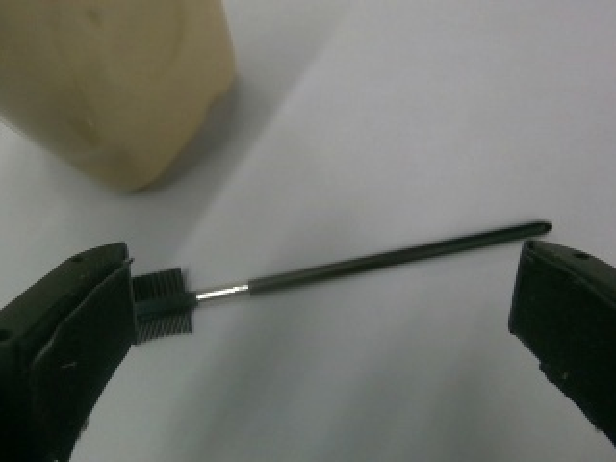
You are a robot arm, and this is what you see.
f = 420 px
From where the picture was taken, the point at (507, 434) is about 14.6 centimetres away.
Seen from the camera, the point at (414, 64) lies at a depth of 19.0 centimetres.
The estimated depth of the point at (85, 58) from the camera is 10.3 centimetres.
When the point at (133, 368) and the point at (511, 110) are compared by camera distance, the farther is the point at (511, 110).
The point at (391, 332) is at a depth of 15.6 centimetres.
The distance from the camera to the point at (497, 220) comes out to 16.8 centimetres.
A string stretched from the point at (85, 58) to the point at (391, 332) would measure 13.1 centimetres.
